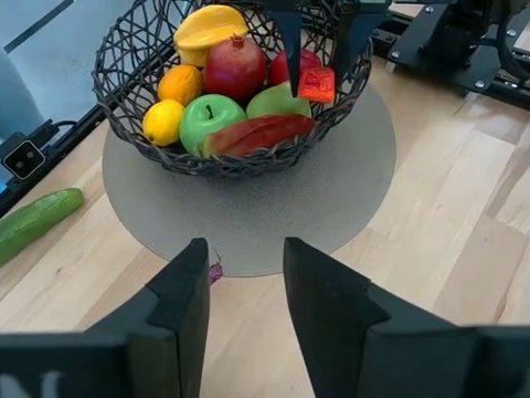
> Tell me whether the yellow ridged fruit at pixel <211, 25> is left or right of the end effector.
a: right
b: left
b: left
> Tell me whether the pepper at pixel <263, 132> is left or right of the end effector.
a: right
b: left
a: right
> How far ahead of your fingertips is the pepper at pixel <263, 132>, counting only the way the gripper faces?
a: 26.1 cm
b: 15.2 cm
a: 26.1 cm
> Given the wrist camera frame, should the end effector be moved up or down to point directly at the yellow ridged fruit at pixel <211, 25>?
a: up
b: down
a: up
